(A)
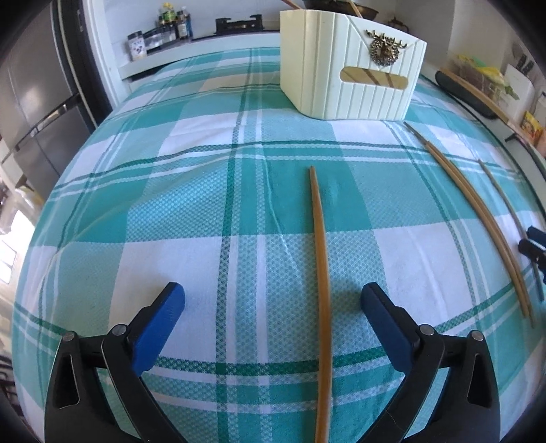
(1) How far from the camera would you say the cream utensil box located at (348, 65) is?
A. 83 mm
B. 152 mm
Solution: B
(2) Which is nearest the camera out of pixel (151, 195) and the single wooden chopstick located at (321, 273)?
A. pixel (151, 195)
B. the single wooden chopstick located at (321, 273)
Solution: B
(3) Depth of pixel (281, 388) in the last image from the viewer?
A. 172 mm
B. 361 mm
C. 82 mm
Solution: C
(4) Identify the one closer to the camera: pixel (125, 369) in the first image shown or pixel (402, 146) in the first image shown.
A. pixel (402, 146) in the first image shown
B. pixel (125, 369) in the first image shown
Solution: B
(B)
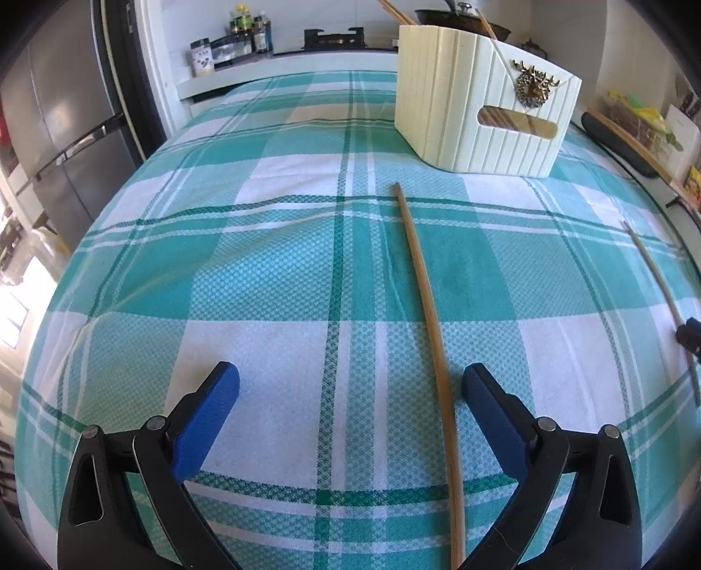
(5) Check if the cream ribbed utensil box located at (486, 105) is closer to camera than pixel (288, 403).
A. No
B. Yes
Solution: A
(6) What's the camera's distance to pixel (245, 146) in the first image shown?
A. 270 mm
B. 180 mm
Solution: B
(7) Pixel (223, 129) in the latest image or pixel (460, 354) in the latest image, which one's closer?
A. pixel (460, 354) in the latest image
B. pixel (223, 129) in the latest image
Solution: A
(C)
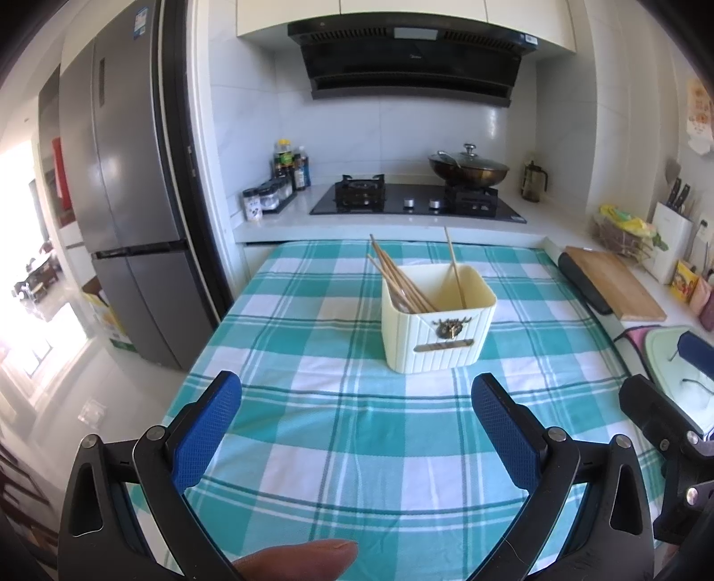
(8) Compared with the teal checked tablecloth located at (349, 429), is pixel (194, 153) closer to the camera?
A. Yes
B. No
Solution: B
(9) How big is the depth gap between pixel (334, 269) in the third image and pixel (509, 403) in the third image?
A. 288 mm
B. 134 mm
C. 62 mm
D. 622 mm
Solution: D
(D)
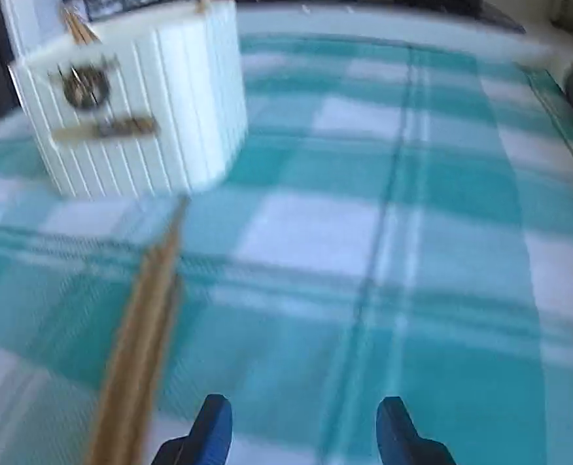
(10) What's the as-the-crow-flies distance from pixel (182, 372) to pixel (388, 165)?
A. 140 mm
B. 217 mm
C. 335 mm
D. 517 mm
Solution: B
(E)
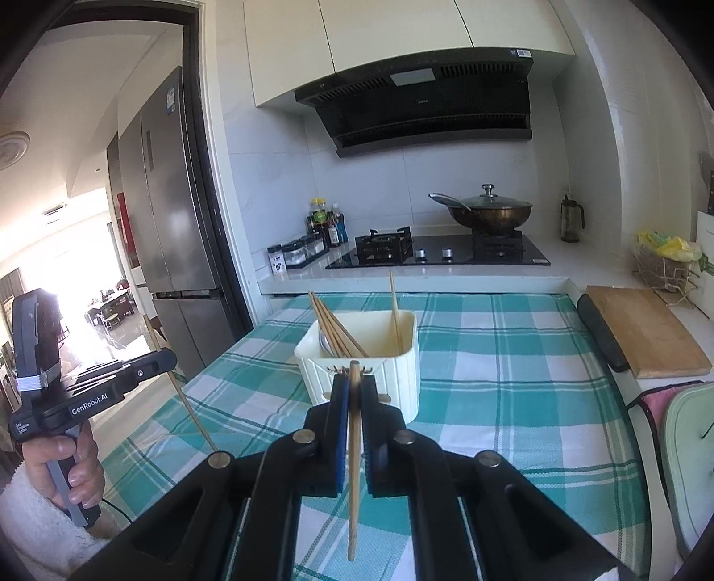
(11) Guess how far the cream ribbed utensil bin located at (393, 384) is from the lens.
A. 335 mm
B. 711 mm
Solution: A
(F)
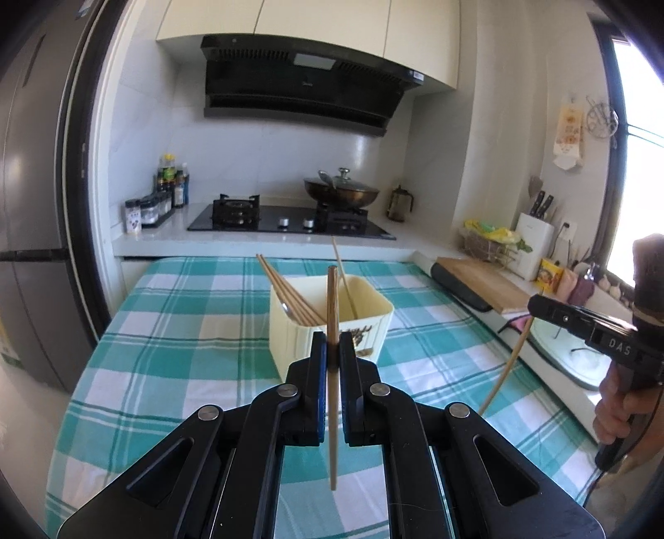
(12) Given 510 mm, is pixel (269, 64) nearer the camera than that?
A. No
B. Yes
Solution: A
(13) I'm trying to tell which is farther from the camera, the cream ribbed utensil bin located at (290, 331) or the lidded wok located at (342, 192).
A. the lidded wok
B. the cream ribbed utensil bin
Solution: A
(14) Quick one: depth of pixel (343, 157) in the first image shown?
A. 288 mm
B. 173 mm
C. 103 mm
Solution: B
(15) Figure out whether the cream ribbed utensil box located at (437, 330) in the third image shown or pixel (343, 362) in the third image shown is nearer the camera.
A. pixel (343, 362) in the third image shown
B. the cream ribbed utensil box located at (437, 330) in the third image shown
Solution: B
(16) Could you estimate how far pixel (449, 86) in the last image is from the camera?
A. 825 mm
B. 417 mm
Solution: A
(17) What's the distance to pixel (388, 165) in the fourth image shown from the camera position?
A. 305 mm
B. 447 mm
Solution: A
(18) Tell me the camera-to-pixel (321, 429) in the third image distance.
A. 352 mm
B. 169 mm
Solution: A
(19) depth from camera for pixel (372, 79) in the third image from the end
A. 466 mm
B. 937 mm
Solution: A
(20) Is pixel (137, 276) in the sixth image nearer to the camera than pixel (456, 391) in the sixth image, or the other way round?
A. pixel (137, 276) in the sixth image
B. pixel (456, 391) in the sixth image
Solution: B
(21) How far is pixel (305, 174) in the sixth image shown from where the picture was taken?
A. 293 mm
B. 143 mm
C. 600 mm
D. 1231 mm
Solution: D
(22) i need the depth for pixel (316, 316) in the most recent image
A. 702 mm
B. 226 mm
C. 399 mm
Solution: C
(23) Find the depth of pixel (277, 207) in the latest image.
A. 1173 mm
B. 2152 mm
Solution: A
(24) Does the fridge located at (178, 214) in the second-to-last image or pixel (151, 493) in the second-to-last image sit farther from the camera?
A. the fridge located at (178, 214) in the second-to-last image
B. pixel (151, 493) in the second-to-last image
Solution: A
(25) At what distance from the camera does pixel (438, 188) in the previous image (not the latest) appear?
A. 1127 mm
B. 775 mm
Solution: A
